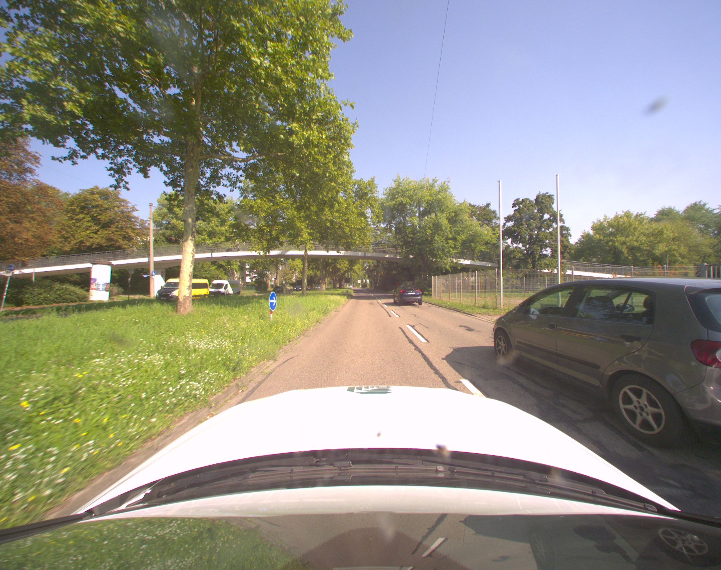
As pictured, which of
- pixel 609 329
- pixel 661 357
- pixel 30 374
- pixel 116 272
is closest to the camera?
pixel 661 357

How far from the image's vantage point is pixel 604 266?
40.8 m

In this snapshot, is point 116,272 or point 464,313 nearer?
point 464,313

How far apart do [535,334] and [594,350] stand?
1107mm

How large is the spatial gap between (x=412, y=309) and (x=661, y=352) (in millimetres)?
14348

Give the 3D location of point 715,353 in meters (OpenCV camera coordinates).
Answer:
(2.62, 0.52, 2.02)

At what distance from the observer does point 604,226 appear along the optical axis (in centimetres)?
3945

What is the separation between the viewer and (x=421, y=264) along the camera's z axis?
29434 millimetres

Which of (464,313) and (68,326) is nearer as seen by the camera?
(68,326)

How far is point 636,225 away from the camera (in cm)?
3637

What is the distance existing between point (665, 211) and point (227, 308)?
95.5 metres

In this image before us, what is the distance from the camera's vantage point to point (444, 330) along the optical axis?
8.94 meters

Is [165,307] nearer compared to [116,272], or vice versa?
[165,307]

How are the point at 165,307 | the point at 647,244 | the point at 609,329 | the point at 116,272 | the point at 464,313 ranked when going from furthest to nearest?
the point at 116,272 → the point at 647,244 → the point at 464,313 → the point at 165,307 → the point at 609,329

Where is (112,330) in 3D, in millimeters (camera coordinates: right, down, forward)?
(-6356, 1165, 6787)

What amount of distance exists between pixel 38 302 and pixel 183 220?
22121mm

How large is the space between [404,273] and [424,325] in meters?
41.9

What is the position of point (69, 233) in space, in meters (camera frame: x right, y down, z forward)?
(-39.79, -6.59, 36.24)

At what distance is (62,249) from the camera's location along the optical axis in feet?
118

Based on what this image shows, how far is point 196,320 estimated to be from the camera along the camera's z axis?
320 inches

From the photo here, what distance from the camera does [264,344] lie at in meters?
5.69

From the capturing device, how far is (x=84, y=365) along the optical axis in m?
3.78

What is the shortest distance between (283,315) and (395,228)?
21.6 metres
